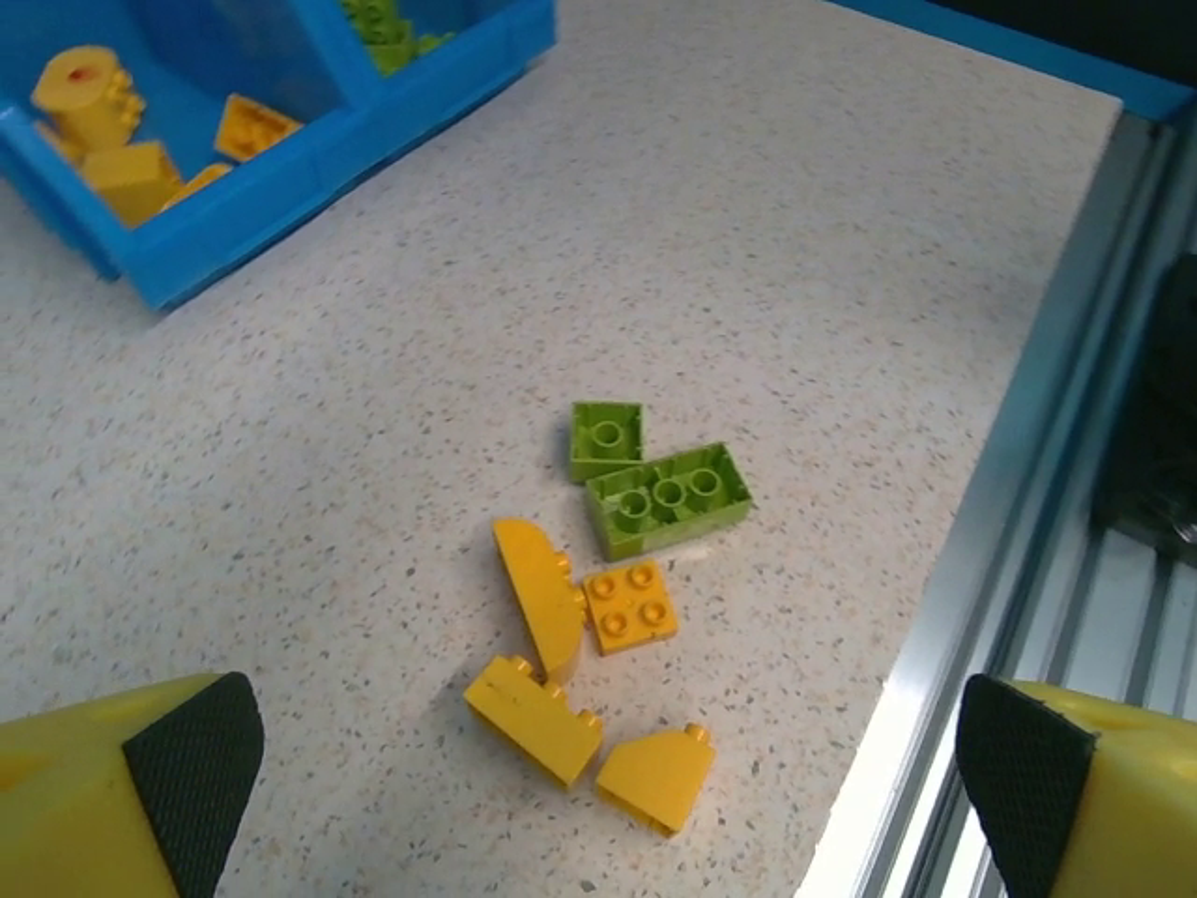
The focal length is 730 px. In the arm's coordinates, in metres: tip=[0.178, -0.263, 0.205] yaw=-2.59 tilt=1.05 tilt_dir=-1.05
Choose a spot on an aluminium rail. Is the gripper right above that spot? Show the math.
Aluminium rail: pixel (975, 618)
Where the gripper would land: (582, 846)
Gap right in the image ≈ 0.164 m
Gap up in the image ≈ 0.088 m
Image right, in the arm's axes = (cos(yaw), sin(yaw)) = (cos(-2.59), sin(-2.59)) = (-0.852, -0.524)
Image up, in the arm's axes = (-sin(yaw), cos(yaw)) = (0.524, -0.852)
Move = gap right × image right + gap up × image up = 0.164 × (-0.852, -0.524) + 0.088 × (0.524, -0.852) = (-0.094, -0.161) m
Target = tip + move = (0.178, -0.263) + (-0.094, -0.161) = (0.084, -0.424) m
Length of the move = √((-0.094)² + (-0.161)²) = 0.186 m
Lined up (within 0.02 m)? 0.186 ≥ 0.02, so no
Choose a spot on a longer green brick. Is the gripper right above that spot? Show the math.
Longer green brick: pixel (668, 496)
Where the gripper would land: (582, 846)
Gap right in the image ≈ 0.034 m
Gap up in the image ≈ 0.134 m
Image right, in the arm's axes = (cos(yaw), sin(yaw)) = (cos(-2.59), sin(-2.59)) = (-0.852, -0.524)
Image up, in the arm's axes = (-sin(yaw), cos(yaw)) = (0.524, -0.852)
Move = gap right × image right + gap up × image up = 0.034 × (-0.852, -0.524) + 0.134 × (0.524, -0.852) = (0.041, -0.132) m
Target = tip + move = (0.178, -0.263) + (0.041, -0.132) = (0.219, -0.395) m
Length of the move = √(0.041² + (-0.132)²) = 0.138 m
Lined up (within 0.02 m)? 0.138 ≥ 0.02, so no
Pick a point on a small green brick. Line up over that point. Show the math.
Small green brick: pixel (605, 438)
Where the gripper would land: (582, 846)
Gap right in the image ≈ 0.007 m
Gap up in the image ≈ 0.161 m
Image right, in the arm's axes = (cos(yaw), sin(yaw)) = (cos(-2.59), sin(-2.59)) = (-0.852, -0.524)
Image up, in the arm's axes = (-sin(yaw), cos(yaw)) = (0.524, -0.852)
Move = gap right × image right + gap up × image up = 0.007 × (-0.852, -0.524) + 0.161 × (0.524, -0.852) = (0.078, -0.141) m
Target = tip + move = (0.178, -0.263) + (0.078, -0.141) = (0.256, -0.404) m
Length of the move = √(0.078² + (-0.141)²) = 0.161 m
Lined up already (within 0.02 m)? 0.161 ≥ 0.02, so no
